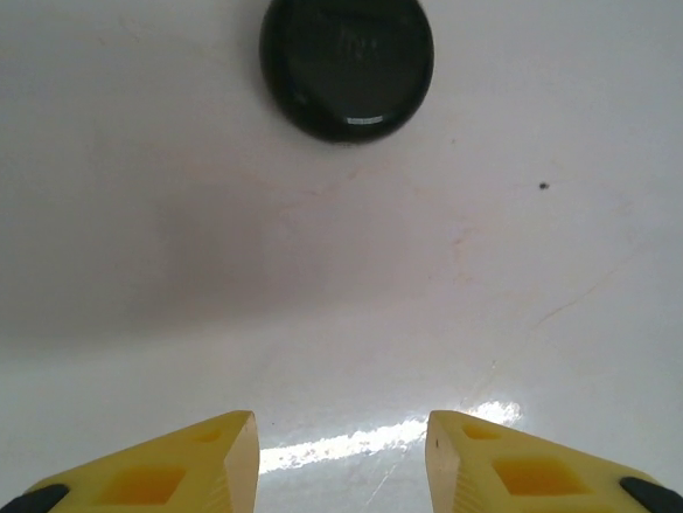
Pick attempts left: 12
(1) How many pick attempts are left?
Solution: There are 12 pick attempts left.
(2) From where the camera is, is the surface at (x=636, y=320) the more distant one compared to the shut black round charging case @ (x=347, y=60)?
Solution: Yes.
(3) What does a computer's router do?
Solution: Directs data between networks
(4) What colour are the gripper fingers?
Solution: Yellow, with black parts
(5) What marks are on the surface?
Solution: The surface has faint brownish smudges, thin scratches and a small dark speck.
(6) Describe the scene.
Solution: A smooth, rounded black object sits on a pale, glossy surface near the top of the view. Two yellow gripper fingers reach in from the bottom corners, with a bright streak of reflected light between them.
